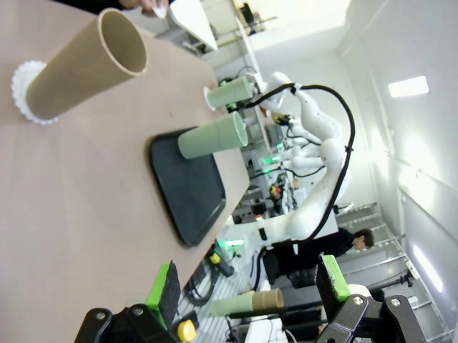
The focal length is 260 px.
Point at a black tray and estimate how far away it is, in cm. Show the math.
Position in the image: (189, 184)
Opposite edges: (170, 132), (208, 230)
Apparent span = √((208 - 170)² + (230 - 132)²) = 105 px
Real span ≈ 26.4 cm
Distance = focal length × real span / apparent span = 260 × 26.4 / 105 = 65.4 cm
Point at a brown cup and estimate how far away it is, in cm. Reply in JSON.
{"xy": [269, 299], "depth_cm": 79.4}
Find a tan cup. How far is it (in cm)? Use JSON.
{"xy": [105, 55], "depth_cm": 20.9}
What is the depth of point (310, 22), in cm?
346.6
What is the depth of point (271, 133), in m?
2.45
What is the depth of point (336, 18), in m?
3.36
